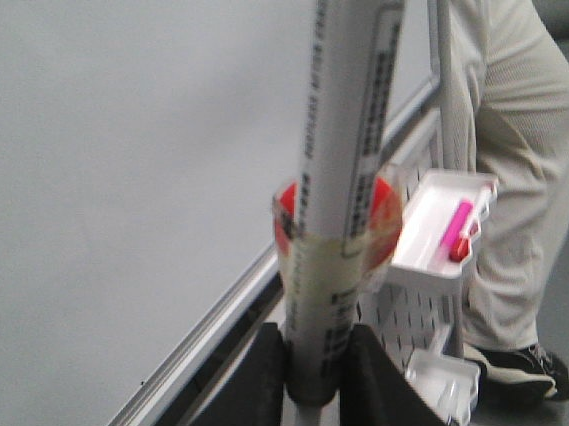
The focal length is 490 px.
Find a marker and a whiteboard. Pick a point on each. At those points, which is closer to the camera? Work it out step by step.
Marker: pixel (354, 42), depth ≈ 7.8 cm
Whiteboard: pixel (150, 115), depth ≈ 22.1 cm
Compare the depths: 7.8 < 22.1
Closer to the camera: marker
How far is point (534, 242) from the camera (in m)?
0.905
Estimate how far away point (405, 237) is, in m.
0.537
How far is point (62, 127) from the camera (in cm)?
18.6
